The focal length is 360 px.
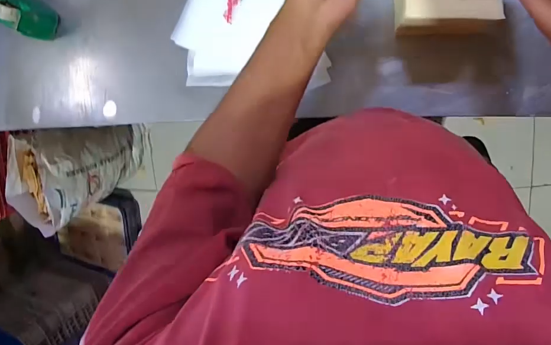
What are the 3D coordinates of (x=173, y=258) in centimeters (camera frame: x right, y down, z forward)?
(-7.4, 6.1, 24.7)

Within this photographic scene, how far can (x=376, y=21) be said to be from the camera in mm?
436

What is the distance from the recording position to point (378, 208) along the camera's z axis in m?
0.248

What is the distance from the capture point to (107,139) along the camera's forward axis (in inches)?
49.55

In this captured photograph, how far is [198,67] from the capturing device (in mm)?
514

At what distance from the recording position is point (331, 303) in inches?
7.07

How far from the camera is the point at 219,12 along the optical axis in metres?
0.493

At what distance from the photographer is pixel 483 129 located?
3.700ft

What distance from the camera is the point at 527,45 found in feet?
1.317

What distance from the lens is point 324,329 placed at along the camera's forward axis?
16.7 cm
